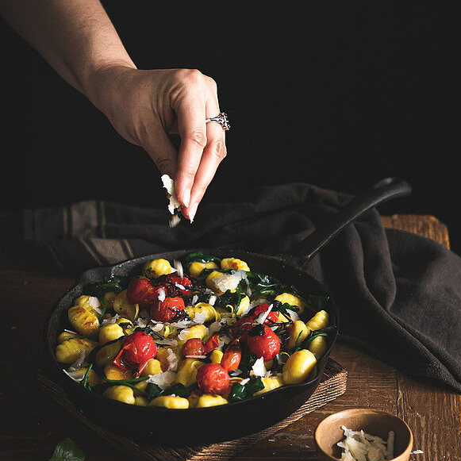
Checking: how far is the wooden cutting board near 209,455 from my camera right now in metres?
Approx. 0.992 m.
How far into the scene is the cast iron skillet near 231,413, counting from the camera in metres?
Approx. 0.946 m.
